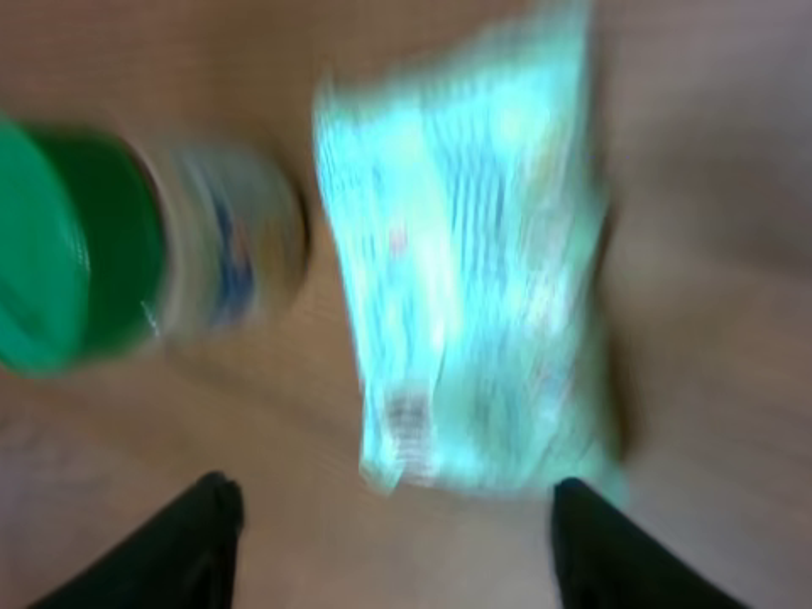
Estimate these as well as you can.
<question>The teal packet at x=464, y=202 is the target. Which way does the round green cap at x=49, y=219 have to move in the image to reach it, right or left?</question>
<answer>right</answer>
<question>The jar is the destination. Which way should the teal packet be pushed: left or right?</question>
<answer>left</answer>
